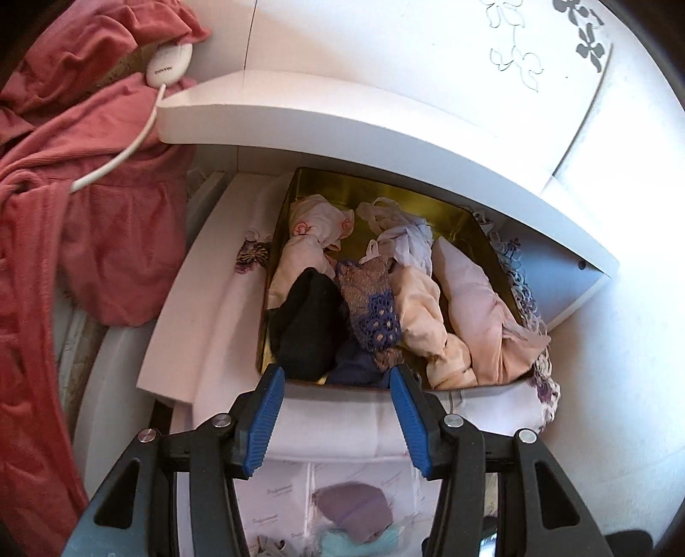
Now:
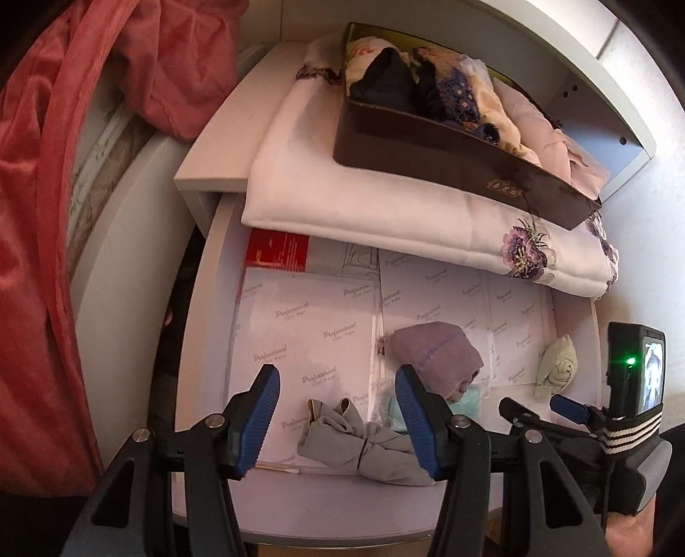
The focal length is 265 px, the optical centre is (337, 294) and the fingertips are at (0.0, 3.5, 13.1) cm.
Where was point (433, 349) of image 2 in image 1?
[349, 511]
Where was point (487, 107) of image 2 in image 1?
[413, 313]
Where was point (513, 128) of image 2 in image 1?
[439, 332]
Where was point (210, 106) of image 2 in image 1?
[162, 283]
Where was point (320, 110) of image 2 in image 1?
[249, 331]
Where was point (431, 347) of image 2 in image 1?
[348, 509]
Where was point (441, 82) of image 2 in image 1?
[355, 321]
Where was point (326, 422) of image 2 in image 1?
[268, 554]
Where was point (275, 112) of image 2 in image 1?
[213, 325]
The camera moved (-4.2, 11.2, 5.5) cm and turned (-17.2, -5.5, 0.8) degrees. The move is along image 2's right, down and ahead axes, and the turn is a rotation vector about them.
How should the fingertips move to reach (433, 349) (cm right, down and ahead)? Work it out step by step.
In image 1: (349, 511)
Lens distortion: noticeable, but triangulation still works here
Corrected for the turn = (349, 511) rotated by (17.2, 5.5, -0.8) degrees = (373, 403)
Parallax in x = 373 - 433 = -60 px
Pixels from centre = 373 - 337 = 36 px
Depth = (focal length * move right - pixels from centre * move ahead) / parallax = (265 * (-4.2) - 36 * 5.5) / (-60) = (-1113 - 198) / (-60) = -1311 / (-60) = 21.9 cm
Right of the camera ~ 8.4 cm
Down from the camera ~ 4.8 cm
Offset = (right, down, depth) - fingertips = (8.4, 4.8, 21.9) - (0.0, 3.5, 13.1) = (8.4, 1.3, 8.8) cm
Between the fingers? no
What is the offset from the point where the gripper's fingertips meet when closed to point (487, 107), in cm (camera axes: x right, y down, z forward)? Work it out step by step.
In image 1: (413, 313)
Lens distortion: too large to triangulate
Estimated depth ~ 15.4 cm
Right of the camera ~ 12.7 cm
Down from the camera ~ -15.8 cm
Offset = (right, down, depth) - fingertips = (12.7, -15.8, 15.4) - (0.0, 3.5, 13.1) = (12.7, -19.3, 2.3) cm
Between the fingers? no
